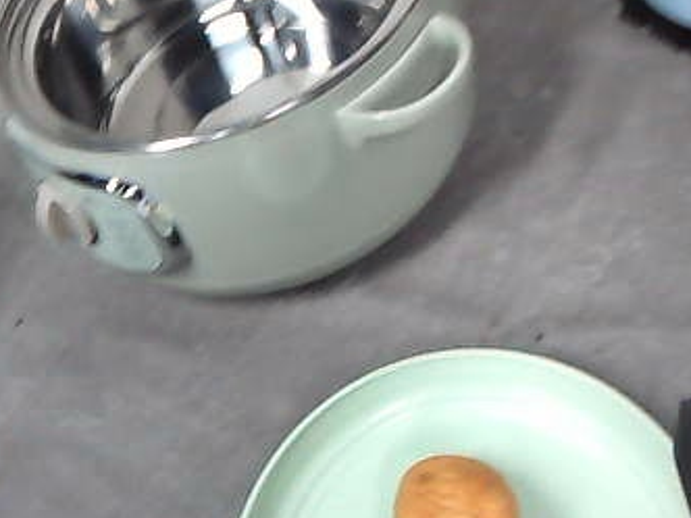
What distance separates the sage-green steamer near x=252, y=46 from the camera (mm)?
Looks like 587 millimeters.
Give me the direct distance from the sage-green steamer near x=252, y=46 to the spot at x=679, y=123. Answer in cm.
That's roughly 25.8 centimeters.
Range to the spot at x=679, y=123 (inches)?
About 20.4 inches.
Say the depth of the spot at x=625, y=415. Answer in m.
I'd estimate 0.410 meters.
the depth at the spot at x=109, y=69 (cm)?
Somewhere near 54.0 centimeters.
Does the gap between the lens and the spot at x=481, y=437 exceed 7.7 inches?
yes
